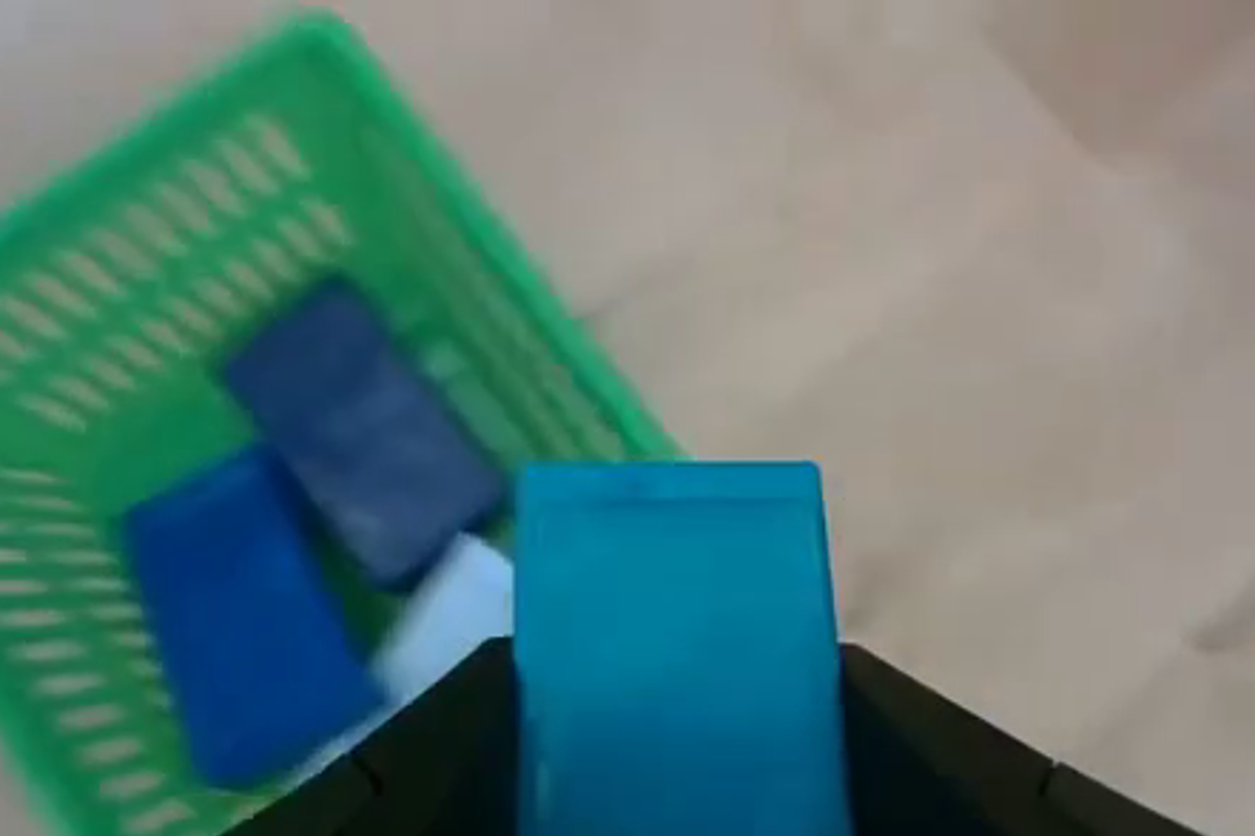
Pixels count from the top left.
1. Hooking the bright green slotted tray at <12, 399> and towing it leftward across the picture would take it which way, toward the centre or away from the centre?
Away from the centre
2. If I push the dark blue block at <396, 479> from its right side, will it move toward the centre or away from the centre of the photo?
Away from the centre
